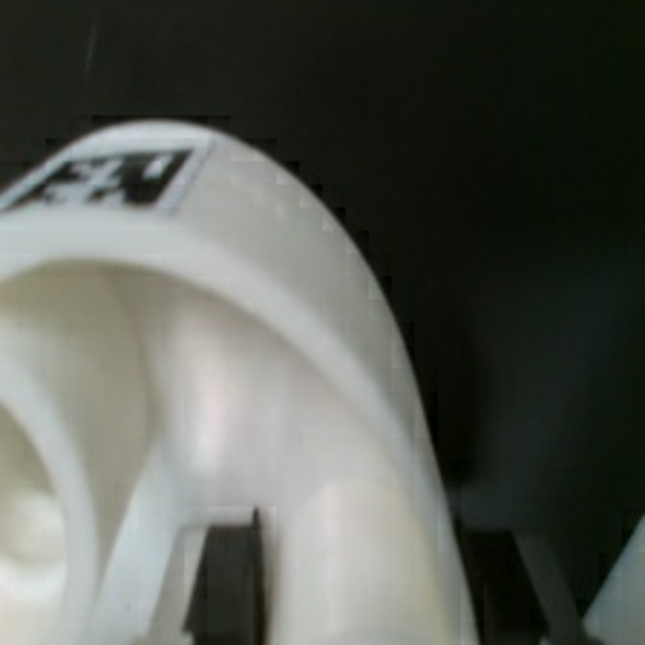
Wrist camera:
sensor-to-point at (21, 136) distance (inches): 3.0
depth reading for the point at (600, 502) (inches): 3.8
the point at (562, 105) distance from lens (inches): 3.0
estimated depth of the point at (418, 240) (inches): 3.2
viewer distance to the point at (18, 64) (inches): 2.9
